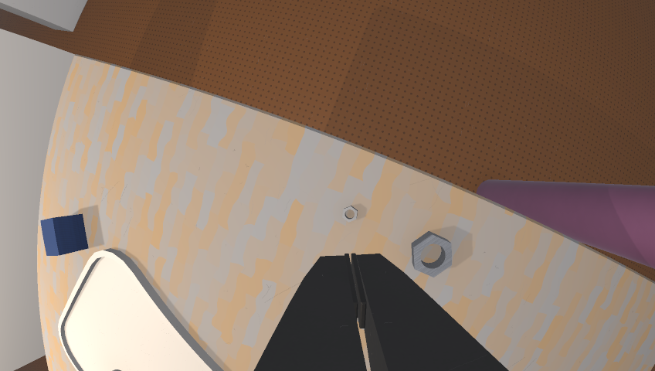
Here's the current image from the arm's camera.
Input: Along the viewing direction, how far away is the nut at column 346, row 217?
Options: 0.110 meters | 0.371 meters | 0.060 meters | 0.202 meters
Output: 0.202 meters
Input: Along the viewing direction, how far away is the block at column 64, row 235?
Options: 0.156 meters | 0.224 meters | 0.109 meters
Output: 0.224 meters
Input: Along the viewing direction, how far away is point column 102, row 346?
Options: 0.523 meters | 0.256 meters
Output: 0.256 meters
